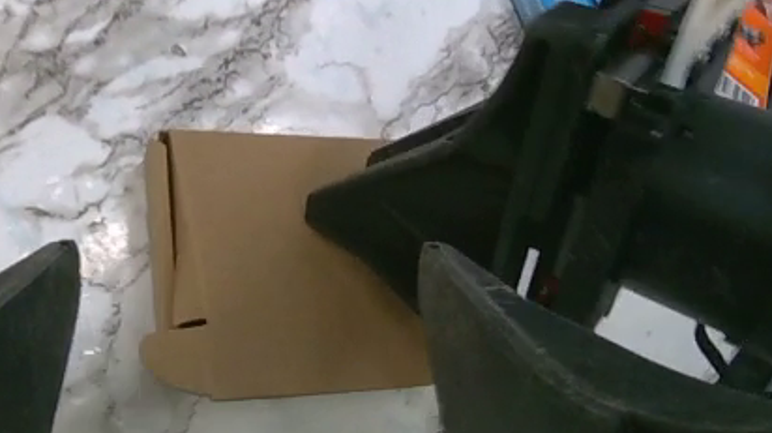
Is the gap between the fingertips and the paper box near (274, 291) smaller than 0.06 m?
nope
